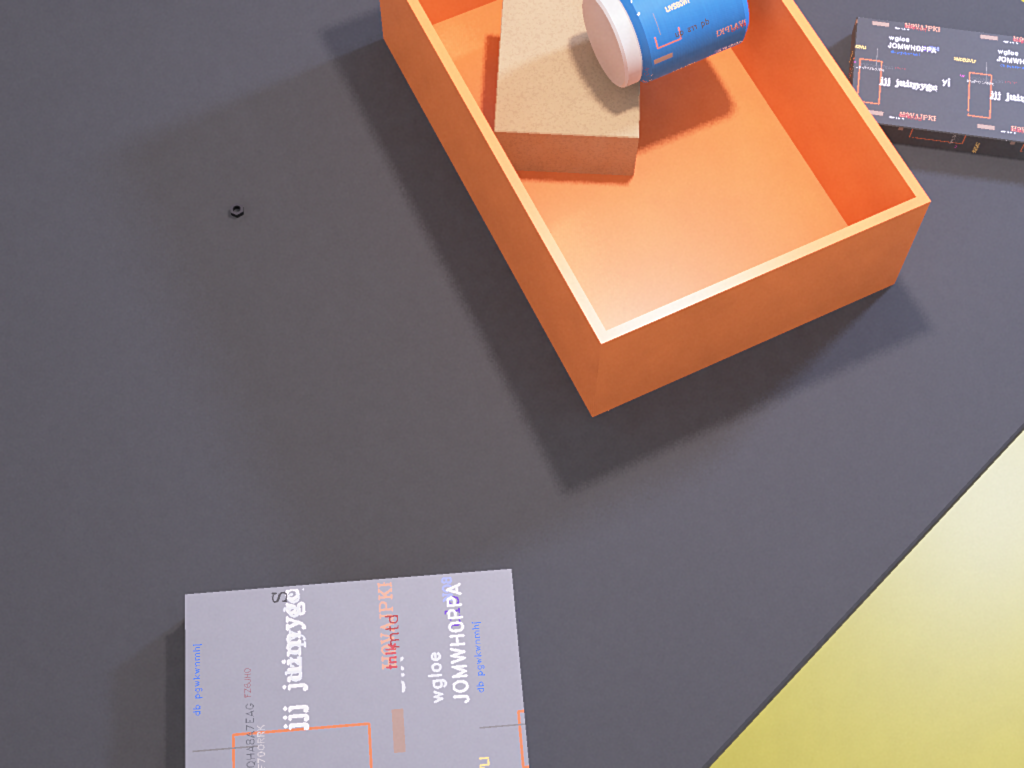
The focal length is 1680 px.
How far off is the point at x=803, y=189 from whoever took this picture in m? about 1.3m
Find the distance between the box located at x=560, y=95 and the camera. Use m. about 1.3m
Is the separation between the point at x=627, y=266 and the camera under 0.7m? nope
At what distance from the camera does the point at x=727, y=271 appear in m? about 1.3m
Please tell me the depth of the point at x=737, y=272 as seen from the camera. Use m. about 1.3m
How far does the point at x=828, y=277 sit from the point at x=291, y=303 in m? about 0.4m
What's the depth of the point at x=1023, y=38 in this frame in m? about 1.4m
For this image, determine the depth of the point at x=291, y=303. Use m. about 1.3m
